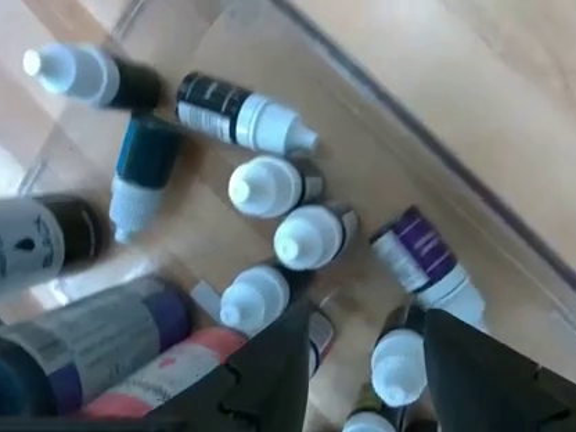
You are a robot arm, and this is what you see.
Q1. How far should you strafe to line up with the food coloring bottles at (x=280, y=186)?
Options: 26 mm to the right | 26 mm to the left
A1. 26 mm to the left

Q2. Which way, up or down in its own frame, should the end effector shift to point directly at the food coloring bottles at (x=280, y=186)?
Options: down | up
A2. up

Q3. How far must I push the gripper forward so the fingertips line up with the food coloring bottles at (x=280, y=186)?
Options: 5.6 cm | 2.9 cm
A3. 2.9 cm

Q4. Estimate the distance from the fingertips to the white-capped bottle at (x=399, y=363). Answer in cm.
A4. 2.1 cm

